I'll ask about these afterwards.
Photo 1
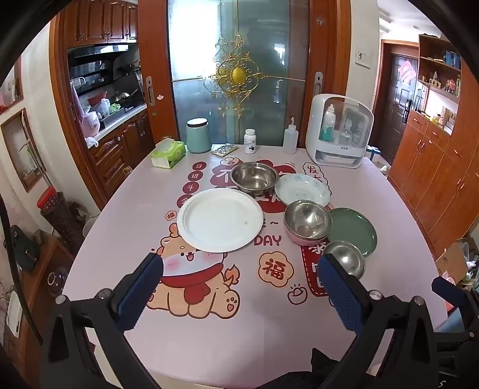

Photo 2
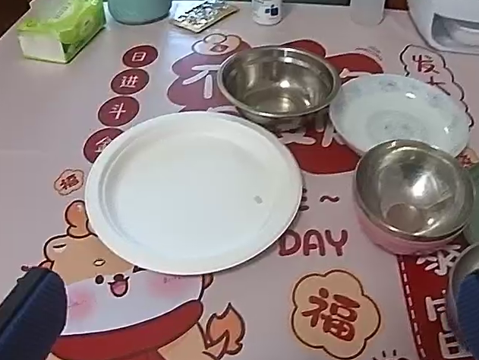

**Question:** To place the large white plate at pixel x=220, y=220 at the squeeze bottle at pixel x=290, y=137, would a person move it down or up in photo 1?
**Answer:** up

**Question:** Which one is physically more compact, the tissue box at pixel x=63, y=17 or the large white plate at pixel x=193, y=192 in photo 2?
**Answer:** the tissue box

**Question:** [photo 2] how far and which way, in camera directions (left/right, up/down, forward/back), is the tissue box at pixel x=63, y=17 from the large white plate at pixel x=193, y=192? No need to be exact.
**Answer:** left 244 mm, then up 255 mm, then forward 190 mm

